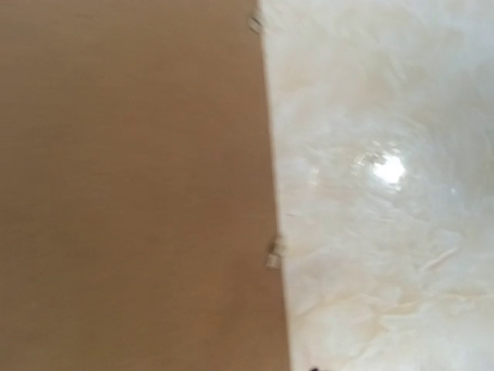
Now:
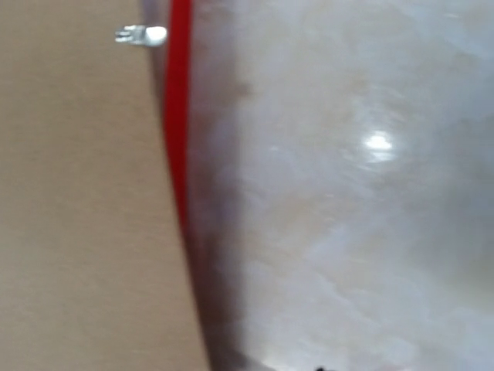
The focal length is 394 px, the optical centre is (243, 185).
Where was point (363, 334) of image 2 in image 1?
[417, 234]
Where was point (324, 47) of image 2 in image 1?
[355, 38]
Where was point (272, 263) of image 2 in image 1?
[338, 197]
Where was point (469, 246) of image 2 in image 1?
[482, 152]
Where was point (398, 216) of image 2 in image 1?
[427, 141]
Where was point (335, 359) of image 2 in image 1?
[399, 259]
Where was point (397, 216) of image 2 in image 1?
[427, 141]
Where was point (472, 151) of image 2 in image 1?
[471, 88]
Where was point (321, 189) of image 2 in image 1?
[368, 135]
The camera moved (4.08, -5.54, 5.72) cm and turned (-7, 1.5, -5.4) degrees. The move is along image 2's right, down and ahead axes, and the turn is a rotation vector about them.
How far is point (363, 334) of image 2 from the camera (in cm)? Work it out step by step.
Match in image 1: (417, 234)
Lens distortion: too large to triangulate
Depth by eye ≈ 16.5 cm
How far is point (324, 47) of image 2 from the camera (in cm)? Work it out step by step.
Match in image 1: (355, 38)
Lens distortion: too large to triangulate
Depth by eye ≈ 18.3 cm
